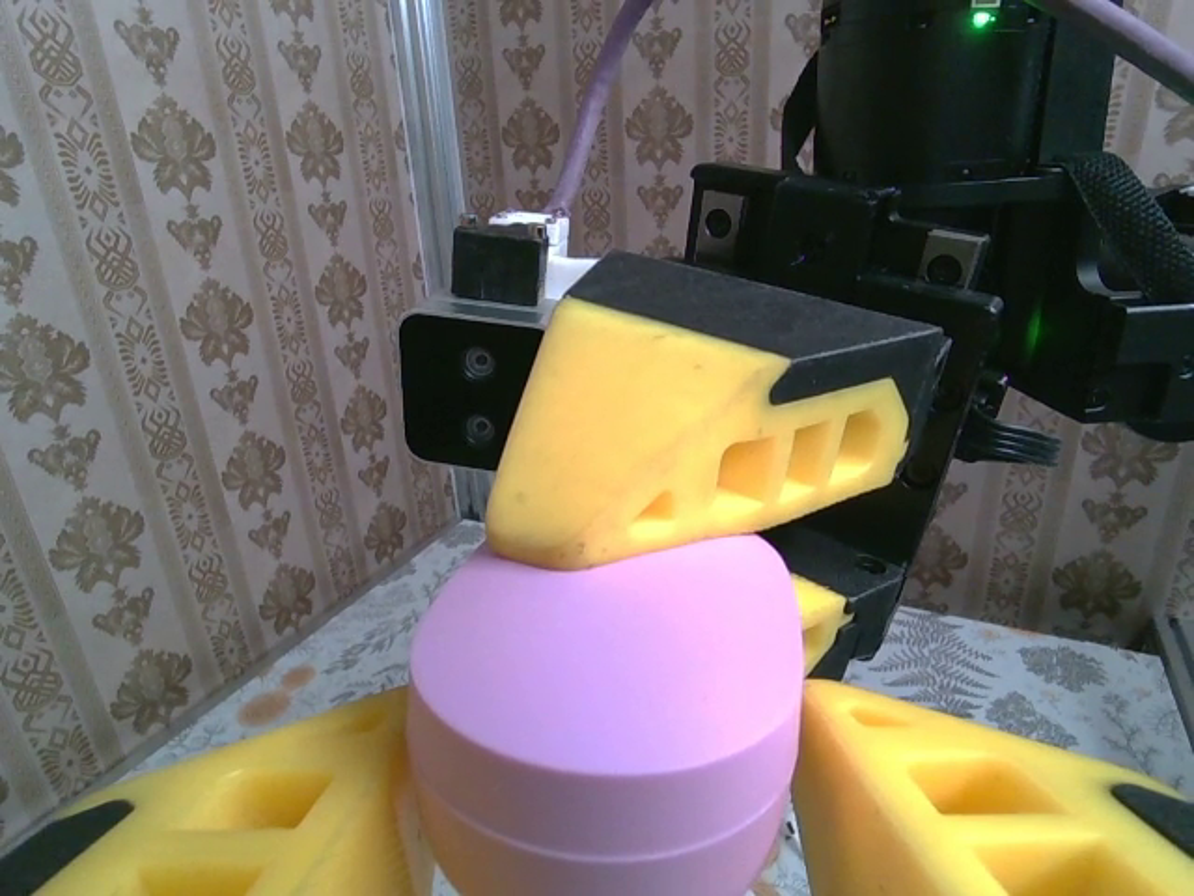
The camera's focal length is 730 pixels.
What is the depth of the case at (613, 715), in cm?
6.9
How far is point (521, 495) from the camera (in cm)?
8.6
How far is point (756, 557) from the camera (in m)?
0.091
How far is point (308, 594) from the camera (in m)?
0.732
